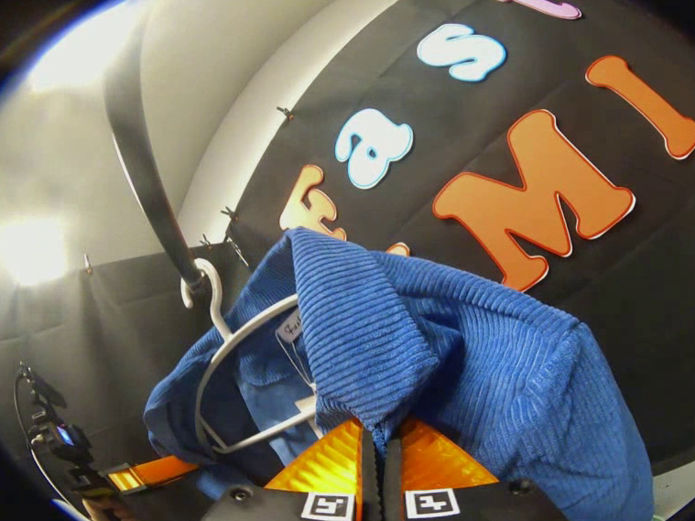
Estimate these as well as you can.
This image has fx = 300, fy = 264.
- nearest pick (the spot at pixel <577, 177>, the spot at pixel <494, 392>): The spot at pixel <494, 392>
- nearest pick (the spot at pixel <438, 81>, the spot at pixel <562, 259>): The spot at pixel <562, 259>
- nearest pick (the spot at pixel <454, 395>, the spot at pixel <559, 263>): The spot at pixel <454, 395>
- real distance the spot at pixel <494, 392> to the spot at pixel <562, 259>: 20.2in
